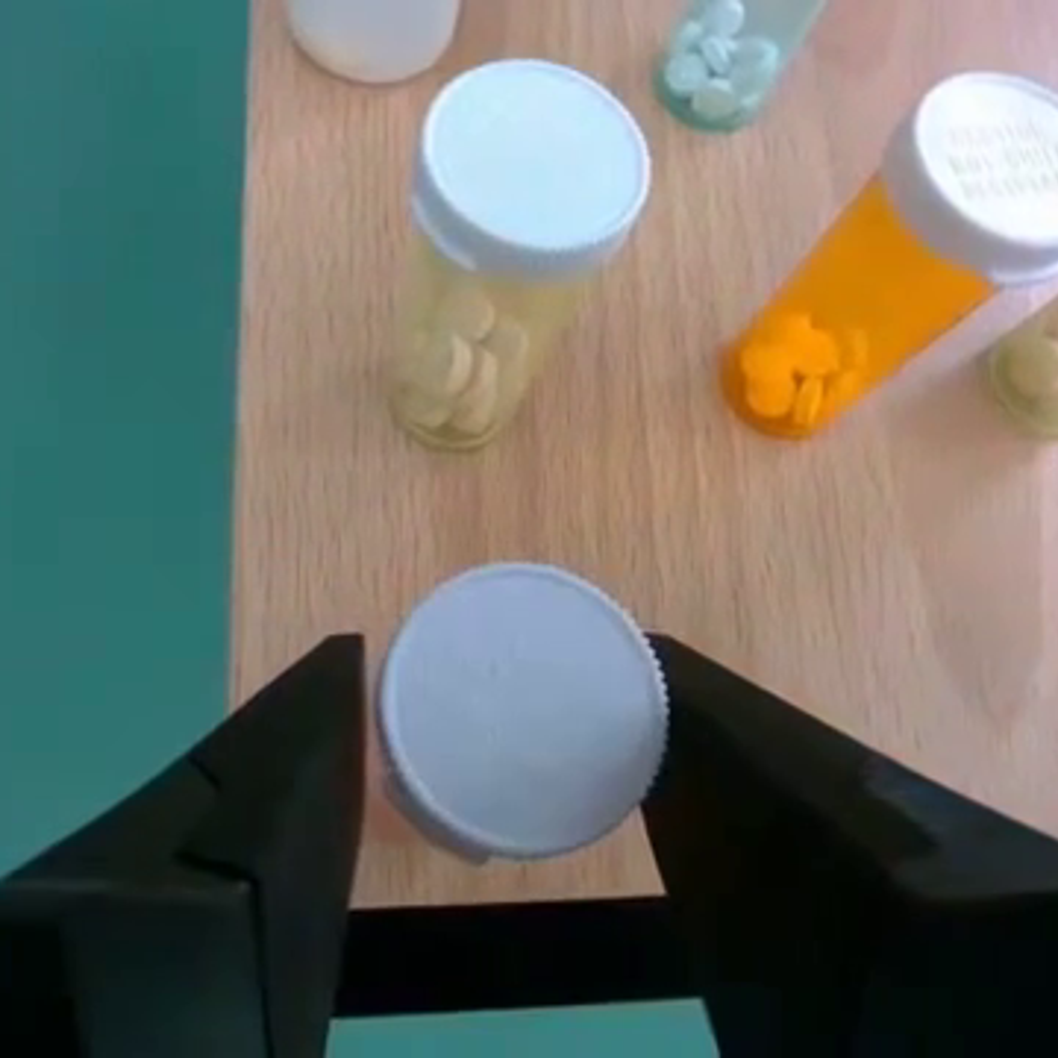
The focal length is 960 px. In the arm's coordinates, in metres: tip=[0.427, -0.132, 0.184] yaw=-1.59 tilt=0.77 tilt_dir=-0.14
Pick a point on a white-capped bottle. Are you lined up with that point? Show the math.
White-capped bottle: pixel (521, 709)
Going straight down, the gripper lands at: (520, 687)
Offset right in the picture ≈ -0.005 m
Offset up in the picture ≈ -0.007 m
Picture right, in the arm's axes = (cos(yaw), sin(yaw)) = (cos(-1.59), sin(-1.59)) = (-0.019, -1.000)
Picture up, in the arm's axes = (-sin(yaw), cos(yaw)) = (1.000, -0.019)
Move = offset right · picture right + offset up · picture up = -0.005 · (-0.019, -1.000) + (-0.007) · (1.000, -0.019) = (-0.007, 0.005) m
New position = tip + move = (0.427, -0.132) + (-0.007, 0.005) = (0.420, -0.127) m
Distance to move = √((-0.007)² + 0.005²) = 0.009 m
Lined up (within 0.02 m)? 0.009 < 0.02, so yes
